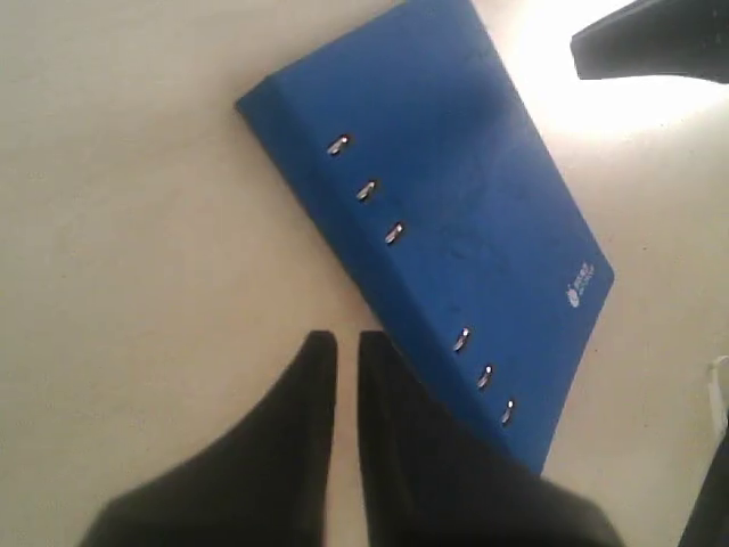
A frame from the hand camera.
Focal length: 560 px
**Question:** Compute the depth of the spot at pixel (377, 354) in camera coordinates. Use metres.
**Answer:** The spot at pixel (377, 354) appears at a camera distance of 0.10 m.

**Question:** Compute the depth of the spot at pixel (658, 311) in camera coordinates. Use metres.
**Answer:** The spot at pixel (658, 311) appears at a camera distance of 0.35 m.

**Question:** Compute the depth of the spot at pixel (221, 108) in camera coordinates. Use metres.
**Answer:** The spot at pixel (221, 108) appears at a camera distance of 0.19 m.

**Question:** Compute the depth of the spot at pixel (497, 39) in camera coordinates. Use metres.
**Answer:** The spot at pixel (497, 39) appears at a camera distance of 0.30 m.

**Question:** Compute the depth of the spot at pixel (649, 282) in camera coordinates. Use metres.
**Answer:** The spot at pixel (649, 282) appears at a camera distance of 0.35 m.

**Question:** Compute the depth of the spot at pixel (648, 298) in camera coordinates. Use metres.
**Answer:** The spot at pixel (648, 298) appears at a camera distance of 0.34 m.

